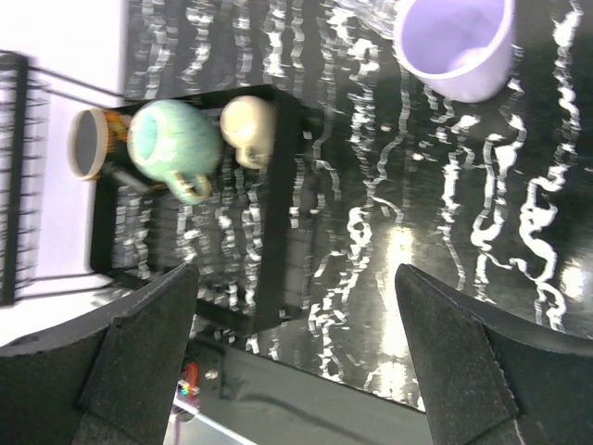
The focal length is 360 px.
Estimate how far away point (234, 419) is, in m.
0.511
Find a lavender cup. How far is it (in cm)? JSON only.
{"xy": [454, 44], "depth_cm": 32.1}
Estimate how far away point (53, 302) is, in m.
0.707
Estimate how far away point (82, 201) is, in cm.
73.5
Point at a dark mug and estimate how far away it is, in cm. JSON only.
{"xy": [97, 144], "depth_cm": 47.6}
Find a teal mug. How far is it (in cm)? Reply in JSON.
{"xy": [173, 141], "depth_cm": 44.2}
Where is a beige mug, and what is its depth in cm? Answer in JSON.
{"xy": [247, 118], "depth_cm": 40.3}
